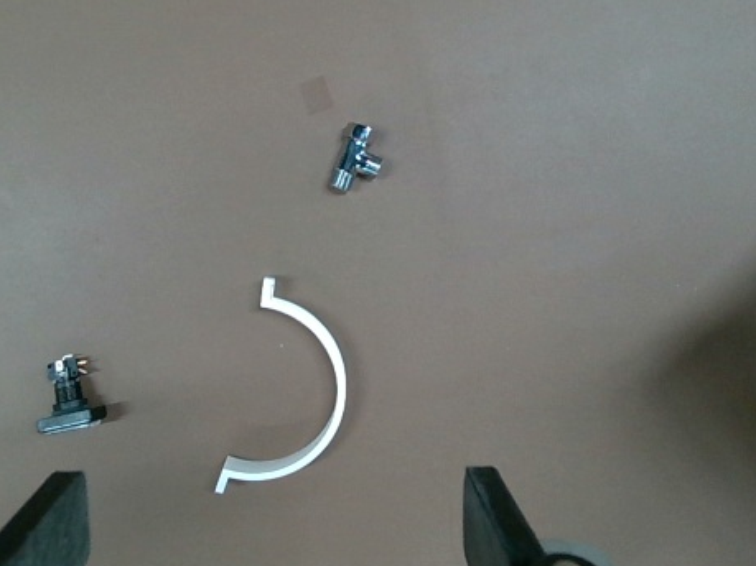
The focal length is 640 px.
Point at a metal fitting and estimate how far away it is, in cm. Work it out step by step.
Location: (356, 162)
Edges: (352, 184), (369, 126)
Size in pixels = sqrt((369 - 352)^2 + (184 - 126)^2) = 60 px
True size ≈ 5.2 cm
Distance from the camera = focal length * true size / size in pixels = 640 * 5.2 / 60 = 55.5 cm
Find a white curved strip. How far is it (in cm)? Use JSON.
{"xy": [242, 469], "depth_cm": 56.6}
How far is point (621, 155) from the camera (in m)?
0.559
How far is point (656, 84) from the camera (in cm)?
55.6
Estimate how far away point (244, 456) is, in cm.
57.8
